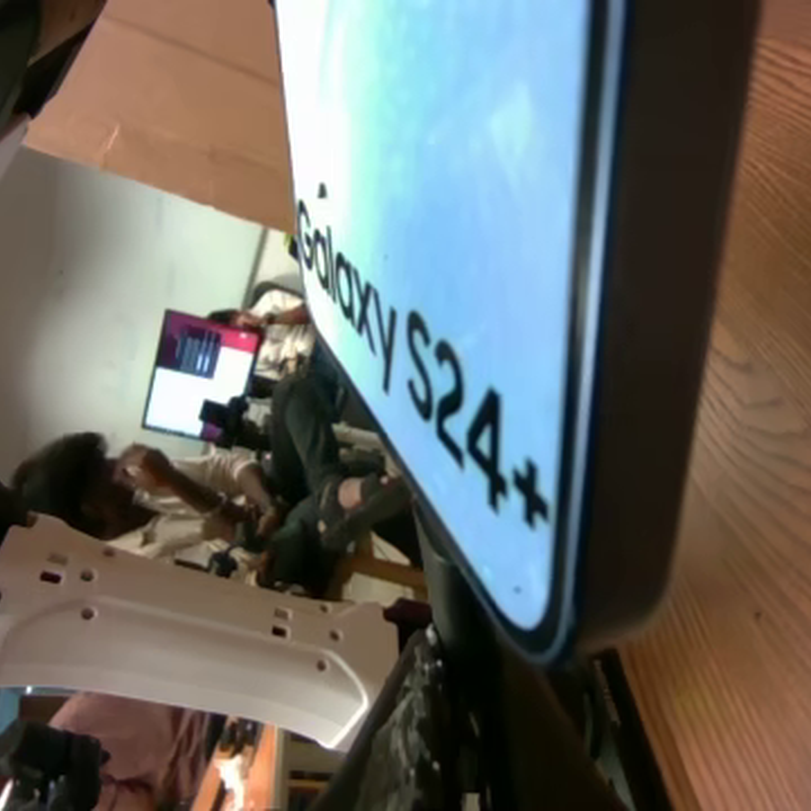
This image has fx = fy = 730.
(1) How far left/right, up/down and in/out from the fingertips is the phone?
A. 2 mm to the right / 68 mm up / 31 mm back B. 2 mm to the right / 68 mm down / 31 mm back
Solution: A
